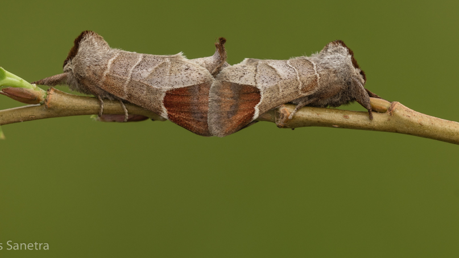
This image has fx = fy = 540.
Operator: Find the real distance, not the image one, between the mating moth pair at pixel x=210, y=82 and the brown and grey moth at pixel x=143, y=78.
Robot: 0.007 m.
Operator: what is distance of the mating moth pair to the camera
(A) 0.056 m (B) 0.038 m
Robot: A
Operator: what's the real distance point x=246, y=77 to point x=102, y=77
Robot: 0.015 m.
